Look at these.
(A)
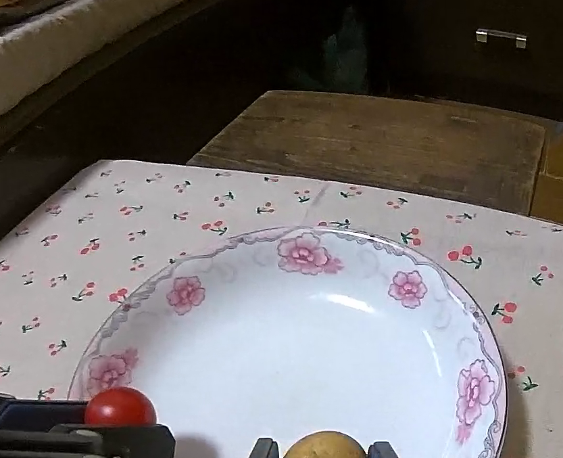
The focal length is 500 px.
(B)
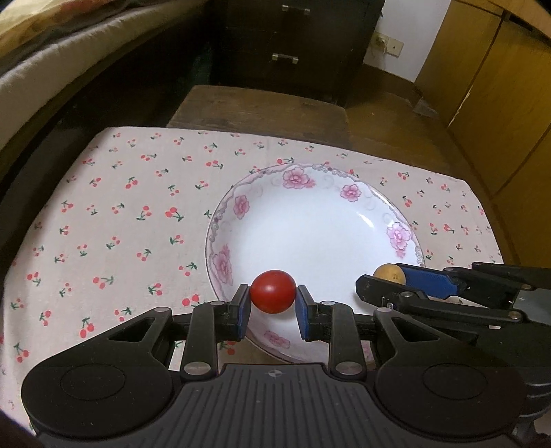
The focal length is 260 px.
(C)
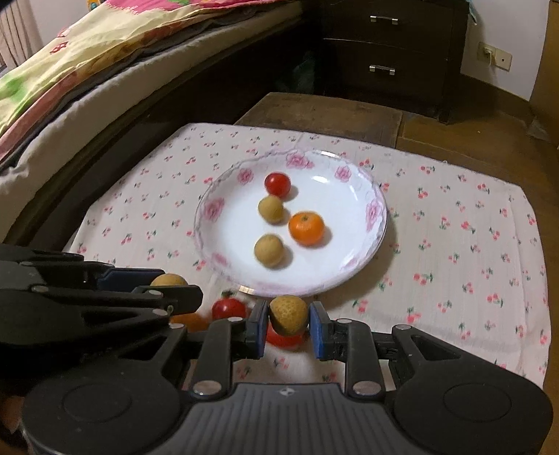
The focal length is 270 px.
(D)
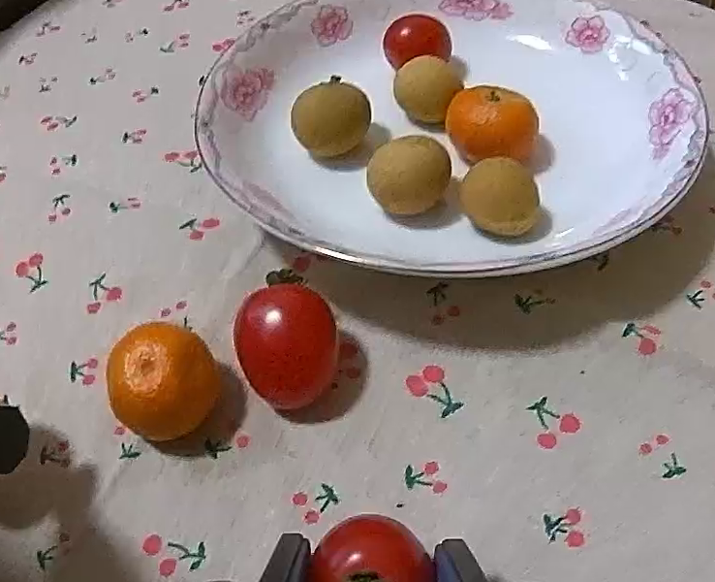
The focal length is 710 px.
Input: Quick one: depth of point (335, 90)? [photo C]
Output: around 97.1 centimetres
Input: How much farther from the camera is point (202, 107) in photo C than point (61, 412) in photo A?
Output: 35.3 centimetres
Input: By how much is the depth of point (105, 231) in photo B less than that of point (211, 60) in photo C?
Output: 31.5 centimetres
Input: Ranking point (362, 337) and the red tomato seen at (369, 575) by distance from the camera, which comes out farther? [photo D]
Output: point (362, 337)
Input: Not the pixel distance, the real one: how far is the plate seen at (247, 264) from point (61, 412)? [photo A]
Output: around 12.5 centimetres
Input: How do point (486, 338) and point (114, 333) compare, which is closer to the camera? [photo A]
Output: point (486, 338)
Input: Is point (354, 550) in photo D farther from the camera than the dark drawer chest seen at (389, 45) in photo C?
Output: no
